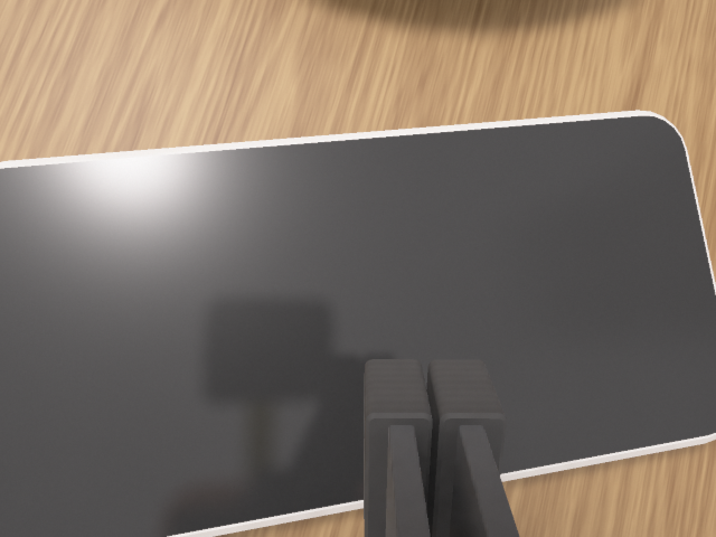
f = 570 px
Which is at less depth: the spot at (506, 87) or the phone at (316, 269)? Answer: the phone at (316, 269)
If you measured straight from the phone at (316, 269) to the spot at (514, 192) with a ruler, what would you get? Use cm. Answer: 4.6 cm
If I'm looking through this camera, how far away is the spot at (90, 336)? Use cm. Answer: 10.7 cm
